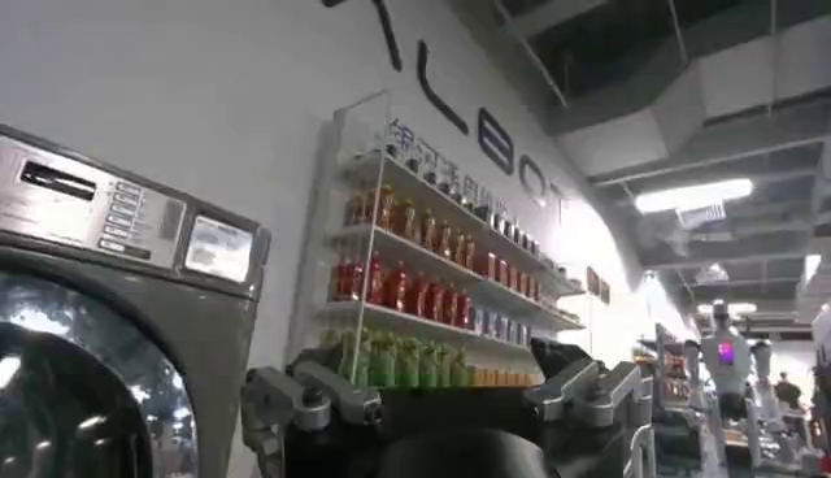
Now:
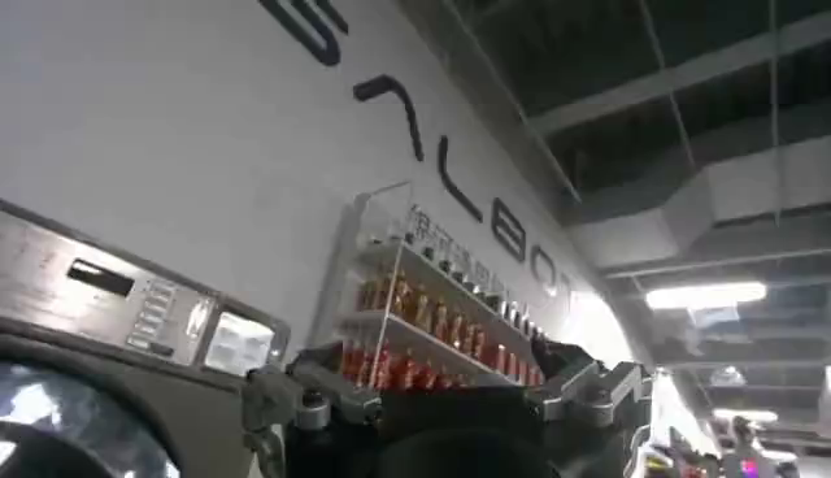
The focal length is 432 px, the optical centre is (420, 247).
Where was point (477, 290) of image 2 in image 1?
[465, 201]
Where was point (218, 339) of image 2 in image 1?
[196, 242]
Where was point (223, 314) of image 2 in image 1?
[198, 218]
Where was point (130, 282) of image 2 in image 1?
[92, 185]
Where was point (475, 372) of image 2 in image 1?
[467, 280]
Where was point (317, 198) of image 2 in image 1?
[292, 114]
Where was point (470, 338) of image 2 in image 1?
[460, 248]
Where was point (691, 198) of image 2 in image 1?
[682, 95]
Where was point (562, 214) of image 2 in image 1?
[550, 122]
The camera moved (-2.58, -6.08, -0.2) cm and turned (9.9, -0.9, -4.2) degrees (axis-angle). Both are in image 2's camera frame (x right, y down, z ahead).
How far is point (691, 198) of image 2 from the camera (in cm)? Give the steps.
Same point in image 1: (682, 95)
Lens distortion: small
With the camera's turn undone = (682, 95) rotated by (-9.9, 0.9, 4.2) degrees = (688, 193)
Shift in y = 193 - 198 = -5 px, too small to triangulate
Depth by eye ≈ 433.6 cm
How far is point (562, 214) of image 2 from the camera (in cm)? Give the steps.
Same point in image 1: (550, 122)
Lens distortion: small
With the camera's turn undone = (550, 122) rotated by (-9.9, 0.9, 4.2) degrees = (559, 209)
Shift in y = 209 - 214 = -5 px, too small to triangulate
Depth by eye ≈ 479.3 cm
